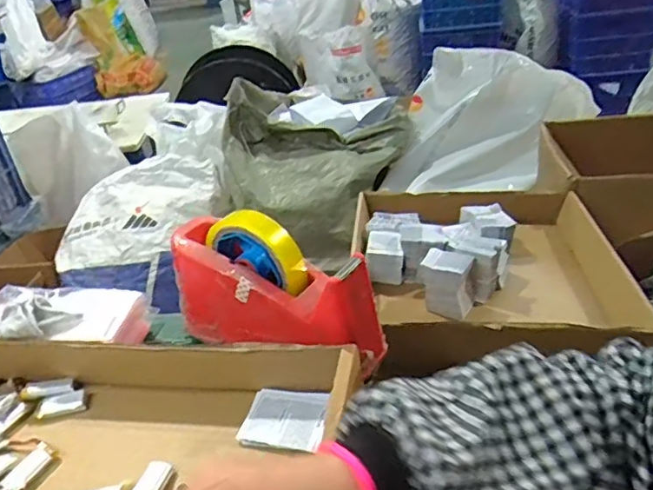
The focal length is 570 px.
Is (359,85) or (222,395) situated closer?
(222,395)

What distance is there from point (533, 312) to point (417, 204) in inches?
12.20

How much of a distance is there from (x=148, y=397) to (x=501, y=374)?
316 mm

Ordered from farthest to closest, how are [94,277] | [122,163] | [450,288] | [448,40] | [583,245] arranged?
[448,40], [122,163], [94,277], [583,245], [450,288]

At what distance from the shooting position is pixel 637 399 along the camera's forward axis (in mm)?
305

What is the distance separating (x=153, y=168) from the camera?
51.00 inches

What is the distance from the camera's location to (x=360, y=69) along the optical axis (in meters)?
2.57

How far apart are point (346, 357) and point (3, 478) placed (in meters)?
0.27

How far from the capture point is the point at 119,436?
46.0 cm

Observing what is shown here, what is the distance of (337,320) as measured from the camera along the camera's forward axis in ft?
1.45

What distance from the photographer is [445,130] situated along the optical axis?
1406mm

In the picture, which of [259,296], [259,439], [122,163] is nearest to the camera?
[259,439]

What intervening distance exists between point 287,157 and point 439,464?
1237 mm

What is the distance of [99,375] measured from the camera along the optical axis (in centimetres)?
49.6

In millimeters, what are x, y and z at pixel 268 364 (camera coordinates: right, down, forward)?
(-47, 97, 464)

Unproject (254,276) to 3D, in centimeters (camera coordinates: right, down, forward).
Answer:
(-6.1, 2.7, 48.3)

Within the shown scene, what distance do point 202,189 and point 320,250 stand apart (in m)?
0.32

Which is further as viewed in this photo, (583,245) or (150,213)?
(150,213)

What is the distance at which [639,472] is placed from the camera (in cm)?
29.0

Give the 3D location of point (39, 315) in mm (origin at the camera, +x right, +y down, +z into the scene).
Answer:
(-263, 65, 519)

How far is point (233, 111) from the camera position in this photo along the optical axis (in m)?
1.38

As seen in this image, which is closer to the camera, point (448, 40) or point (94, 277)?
point (94, 277)

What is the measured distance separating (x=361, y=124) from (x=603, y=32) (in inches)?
64.30
